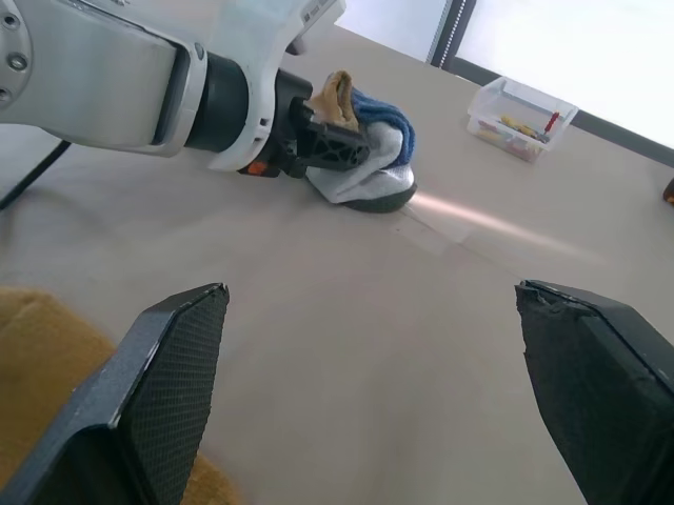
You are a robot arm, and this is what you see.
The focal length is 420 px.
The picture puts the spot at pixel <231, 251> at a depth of 256 millimeters.
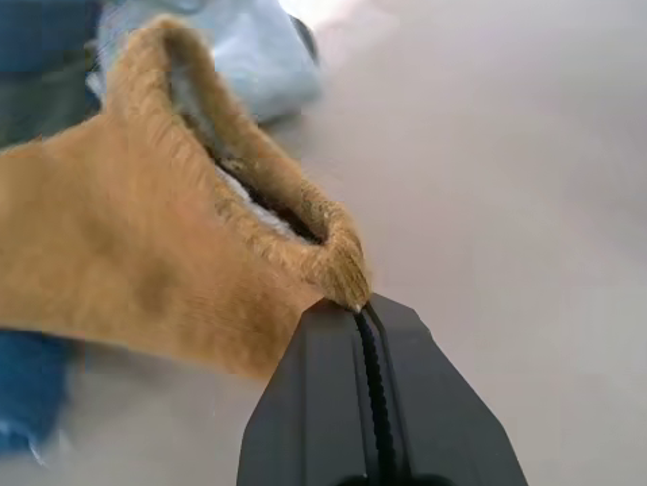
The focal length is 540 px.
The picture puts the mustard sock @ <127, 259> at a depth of 128 millimeters.
